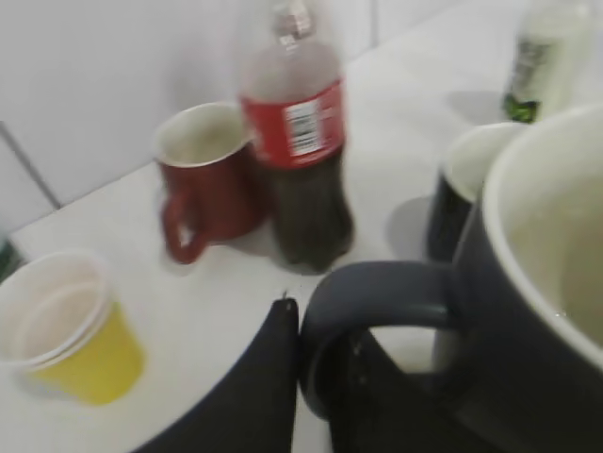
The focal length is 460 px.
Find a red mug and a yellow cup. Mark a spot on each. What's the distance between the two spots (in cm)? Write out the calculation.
Red mug: at (191, 170), depth ~ 32.1 cm
Yellow cup: at (49, 332), depth ~ 27.0 cm
Gap across the image ~ 12.0 cm
Depth gap = 32.1 - 27.0 = 5.1 cm
Straight-line distance = sqrt(gap across the image**2 + depth gap**2) = sqrt(12.0**2 + 5.1**2) = 13.0 cm
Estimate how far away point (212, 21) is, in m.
0.433
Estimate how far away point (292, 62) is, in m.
0.232
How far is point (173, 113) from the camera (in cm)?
46.1
